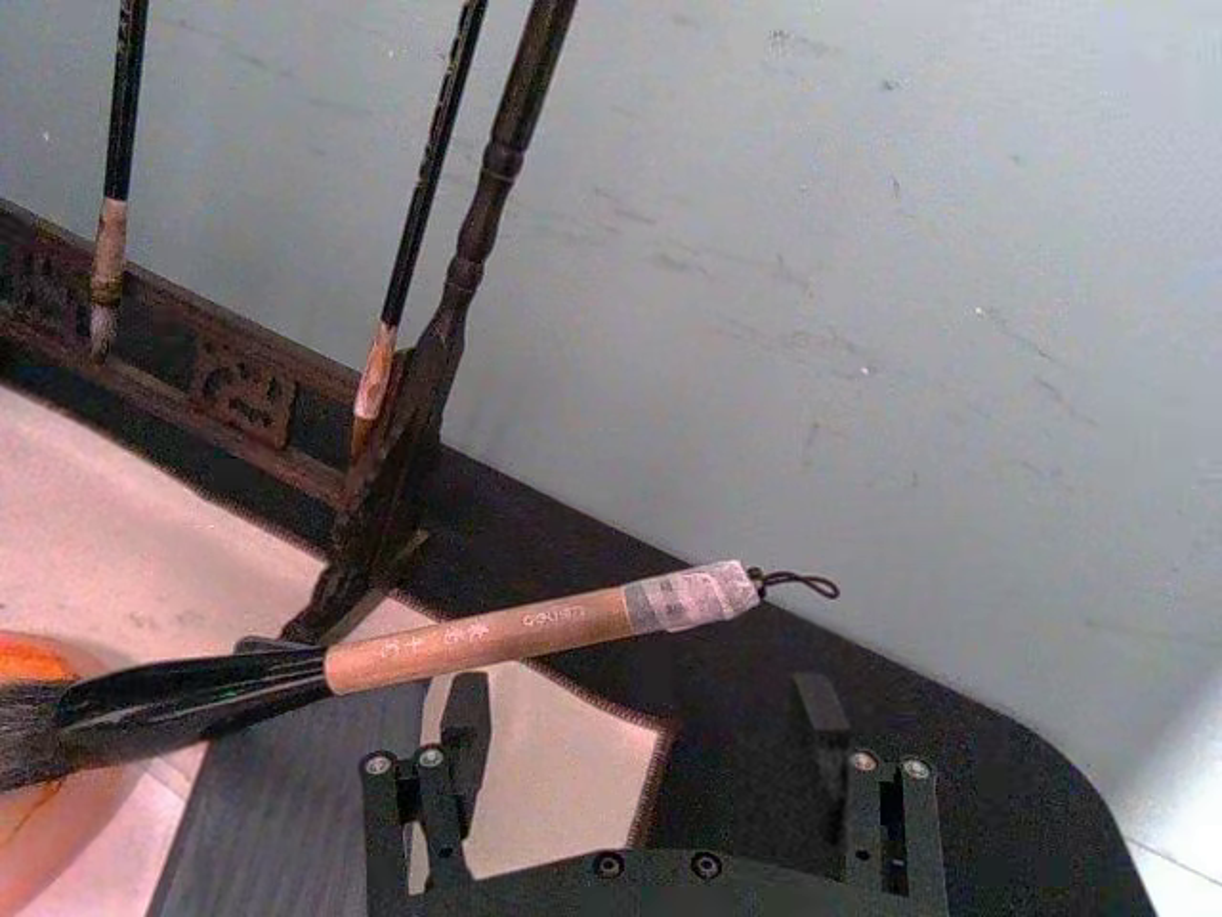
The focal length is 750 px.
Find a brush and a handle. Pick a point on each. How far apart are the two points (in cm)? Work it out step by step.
Brush: at (125, 115), depth ~ 26.8 cm
Handle: at (711, 593), depth ~ 18.9 cm
Offset across the image ~ 25.4 cm
Depth offset = 26.8 - 18.9 = 7.9 cm
Total distance = sqrt(offset across the image**2 + depth offset**2) = sqrt(25.4**2 + 7.9**2) = 26.6 cm
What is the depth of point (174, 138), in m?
0.477
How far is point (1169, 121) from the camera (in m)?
0.334
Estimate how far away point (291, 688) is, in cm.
19.8
